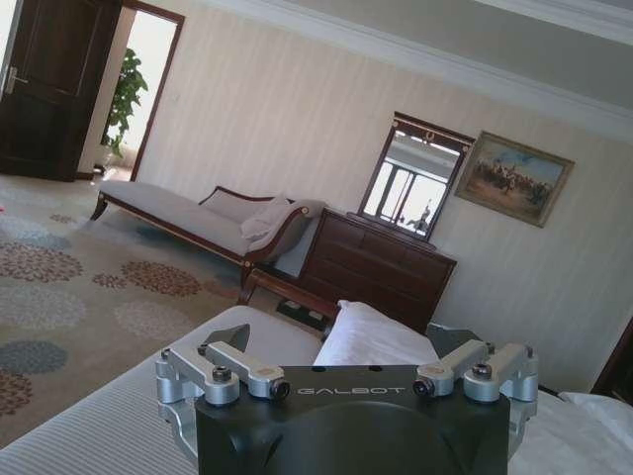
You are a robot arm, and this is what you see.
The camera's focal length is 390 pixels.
<question>So how far away from us is point (x=242, y=139) in this picture (m)?</question>
<answer>3.87</answer>
<question>Please tell me the depth of point (x=40, y=15) as seen from the camera. Measure in m.</question>
<answer>3.44</answer>
<question>Estimate the camera's range to point (x=127, y=368). Measure in m.</question>
<answer>1.76</answer>
<question>Check which of point (x=57, y=140) and point (x=374, y=290) is farther from the camera.</question>
<answer>point (x=57, y=140)</answer>
<question>Say the depth of point (x=341, y=122). Measure in m.</question>
<answer>3.66</answer>
<question>Quick one: depth of point (x=462, y=232) (m)?</question>
<answer>3.53</answer>
<question>Please compute the straight-line distance between point (x=462, y=232) and point (x=127, y=368). Measure in m.</question>
<answer>2.88</answer>
<question>Any idea how far point (x=40, y=15) is from point (x=242, y=139) (m)?</question>
<answer>2.02</answer>
